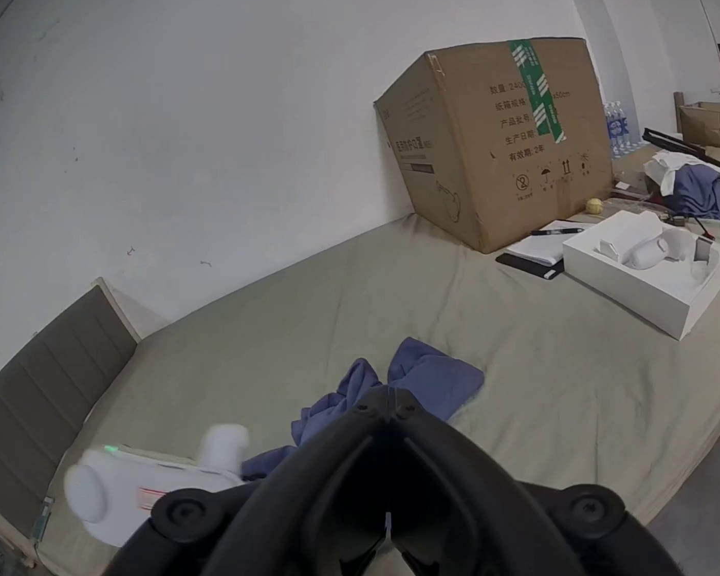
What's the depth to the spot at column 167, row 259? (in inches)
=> The z-distance from the camera to the spot at column 167, row 259 is 44.7 in.
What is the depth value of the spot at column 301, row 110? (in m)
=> From where the picture was taken, the spot at column 301, row 110 is about 0.990 m away.
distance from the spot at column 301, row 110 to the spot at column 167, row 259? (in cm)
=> distance from the spot at column 301, row 110 to the spot at column 167, row 259 is roughly 85.8 cm
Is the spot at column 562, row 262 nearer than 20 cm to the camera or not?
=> no
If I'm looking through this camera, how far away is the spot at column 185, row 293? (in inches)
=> The spot at column 185, row 293 appears at a camera distance of 47.6 in.
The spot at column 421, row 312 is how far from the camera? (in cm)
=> The camera sees the spot at column 421, row 312 at a depth of 57.1 cm.
